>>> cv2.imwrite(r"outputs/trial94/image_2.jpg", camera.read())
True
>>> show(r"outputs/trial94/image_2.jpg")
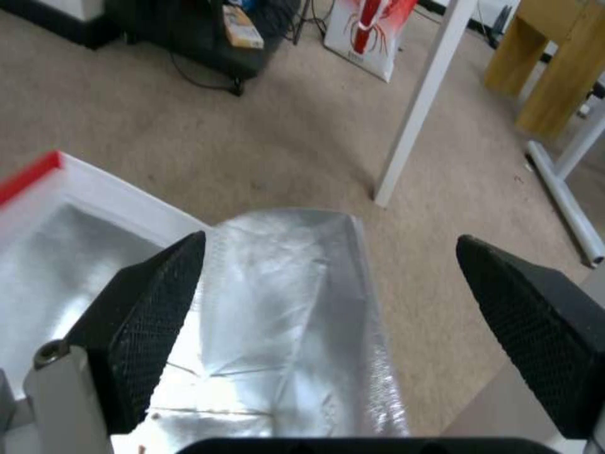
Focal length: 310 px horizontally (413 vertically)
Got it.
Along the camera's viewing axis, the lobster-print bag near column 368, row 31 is 1.115 m out.
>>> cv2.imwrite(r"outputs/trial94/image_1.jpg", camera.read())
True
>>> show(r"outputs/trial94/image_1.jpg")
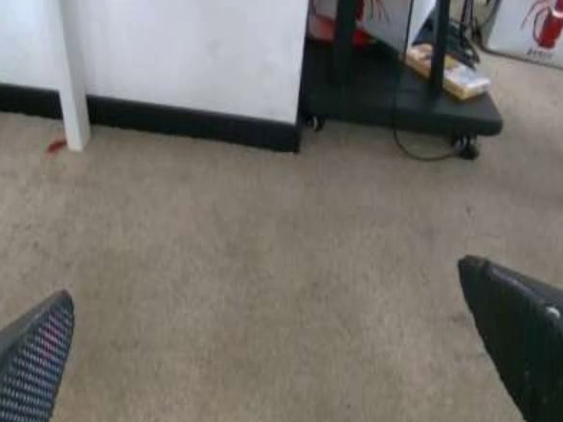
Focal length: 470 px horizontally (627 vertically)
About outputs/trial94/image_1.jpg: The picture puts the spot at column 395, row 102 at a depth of 0.978 m.
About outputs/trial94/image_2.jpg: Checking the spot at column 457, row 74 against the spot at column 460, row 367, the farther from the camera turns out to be the spot at column 457, row 74.
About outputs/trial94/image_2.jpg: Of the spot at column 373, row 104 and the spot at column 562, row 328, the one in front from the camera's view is the spot at column 562, row 328.
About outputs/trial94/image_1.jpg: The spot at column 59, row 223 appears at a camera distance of 0.716 m.
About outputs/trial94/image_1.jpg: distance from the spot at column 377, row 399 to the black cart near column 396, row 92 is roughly 0.567 m
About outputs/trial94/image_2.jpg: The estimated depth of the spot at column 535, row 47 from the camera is 1.468 m.
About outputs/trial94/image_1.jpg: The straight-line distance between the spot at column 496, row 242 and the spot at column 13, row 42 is 0.931 m.
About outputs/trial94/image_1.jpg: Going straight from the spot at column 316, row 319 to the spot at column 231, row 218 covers 0.208 m.
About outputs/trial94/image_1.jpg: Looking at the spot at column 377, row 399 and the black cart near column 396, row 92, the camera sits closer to the spot at column 377, row 399.
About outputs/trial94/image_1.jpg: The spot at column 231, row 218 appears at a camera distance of 0.781 m.
